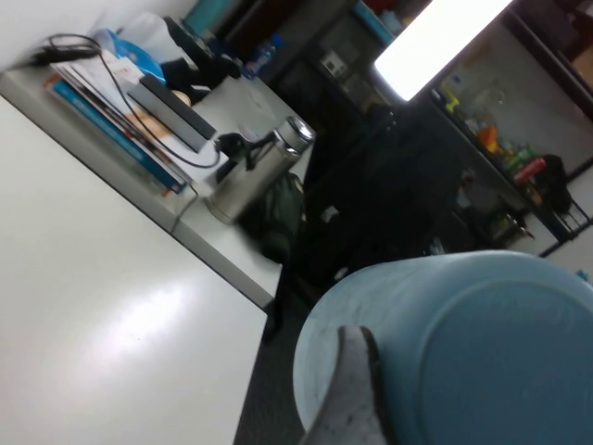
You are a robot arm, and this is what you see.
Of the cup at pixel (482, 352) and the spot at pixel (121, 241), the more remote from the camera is the spot at pixel (121, 241).
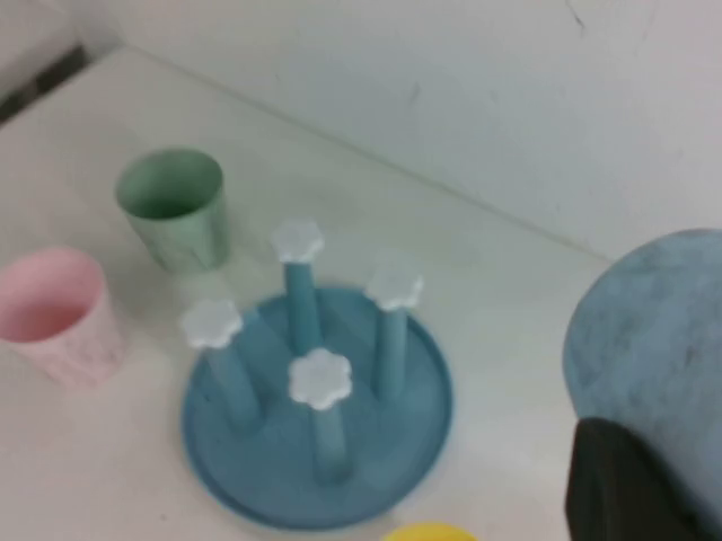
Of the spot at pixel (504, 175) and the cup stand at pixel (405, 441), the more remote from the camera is the spot at pixel (504, 175).
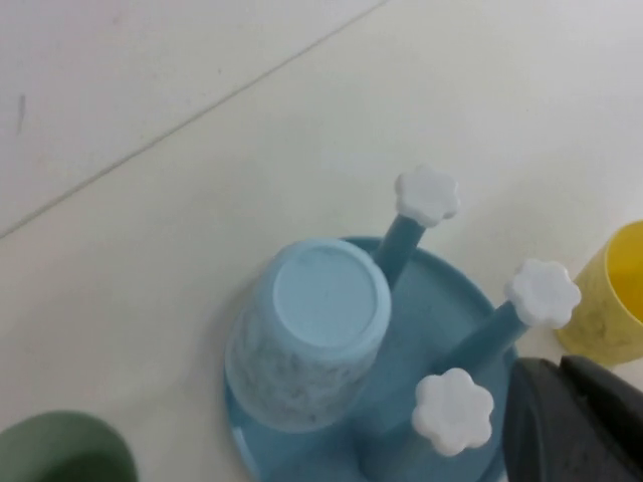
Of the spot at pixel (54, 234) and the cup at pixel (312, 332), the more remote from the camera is the spot at pixel (54, 234).
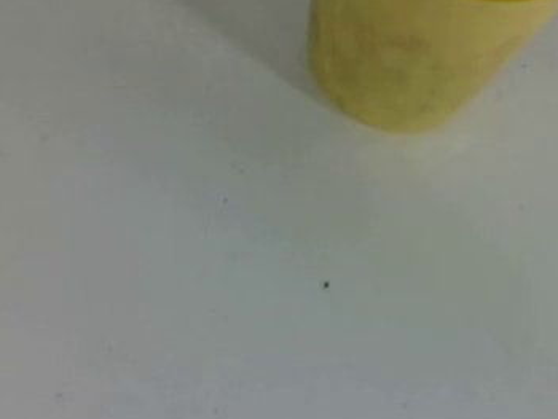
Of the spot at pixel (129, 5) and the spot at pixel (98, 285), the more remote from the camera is the spot at pixel (129, 5).
